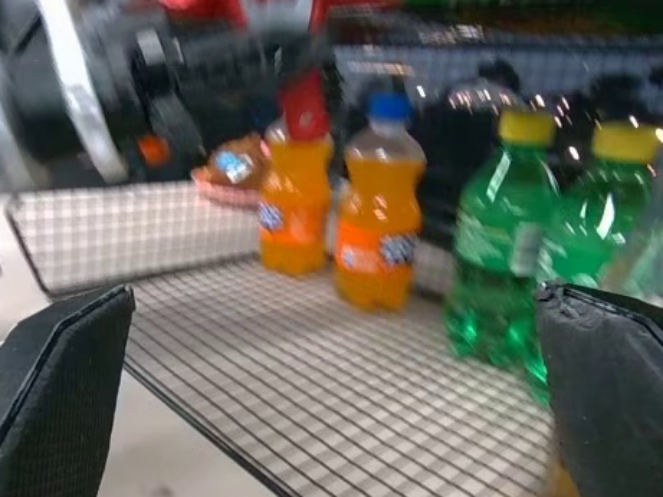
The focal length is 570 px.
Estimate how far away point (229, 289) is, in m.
0.46
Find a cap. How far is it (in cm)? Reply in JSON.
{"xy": [623, 142], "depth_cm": 27.8}
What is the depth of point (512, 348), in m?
0.35
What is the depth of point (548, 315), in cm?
9.6
